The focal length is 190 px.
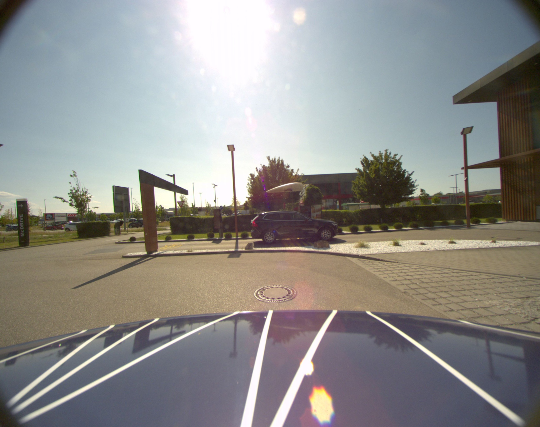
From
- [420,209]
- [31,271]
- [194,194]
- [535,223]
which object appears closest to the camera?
[31,271]

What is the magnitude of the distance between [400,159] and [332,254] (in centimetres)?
1510

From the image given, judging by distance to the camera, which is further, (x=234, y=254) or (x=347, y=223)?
(x=347, y=223)

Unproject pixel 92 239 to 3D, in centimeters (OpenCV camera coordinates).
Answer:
(-1527, 199, 1622)

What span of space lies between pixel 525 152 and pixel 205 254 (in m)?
19.0

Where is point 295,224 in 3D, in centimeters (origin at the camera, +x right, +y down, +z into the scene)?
(124, 43, 950)

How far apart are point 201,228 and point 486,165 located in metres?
21.3

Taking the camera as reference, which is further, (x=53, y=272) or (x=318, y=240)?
(x=318, y=240)

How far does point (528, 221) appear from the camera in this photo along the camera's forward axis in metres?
11.4

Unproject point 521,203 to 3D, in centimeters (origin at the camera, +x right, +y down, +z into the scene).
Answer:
(1536, -74, 1161)

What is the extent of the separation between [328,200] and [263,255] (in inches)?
2514

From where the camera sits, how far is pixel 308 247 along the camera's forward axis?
886 cm

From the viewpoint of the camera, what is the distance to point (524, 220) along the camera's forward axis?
11574 mm

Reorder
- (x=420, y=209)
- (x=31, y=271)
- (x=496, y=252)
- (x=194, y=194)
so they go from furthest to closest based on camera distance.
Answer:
1. (x=194, y=194)
2. (x=420, y=209)
3. (x=31, y=271)
4. (x=496, y=252)

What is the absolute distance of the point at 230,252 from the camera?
27.3ft

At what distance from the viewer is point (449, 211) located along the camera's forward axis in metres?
17.4

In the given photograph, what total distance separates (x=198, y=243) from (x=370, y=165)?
15567mm

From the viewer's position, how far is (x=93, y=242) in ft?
47.2

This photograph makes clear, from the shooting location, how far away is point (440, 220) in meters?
17.4

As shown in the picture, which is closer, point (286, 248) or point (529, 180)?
point (286, 248)

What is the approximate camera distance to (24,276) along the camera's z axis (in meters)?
5.78

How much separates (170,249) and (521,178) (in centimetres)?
2097

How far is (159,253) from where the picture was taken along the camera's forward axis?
788 cm
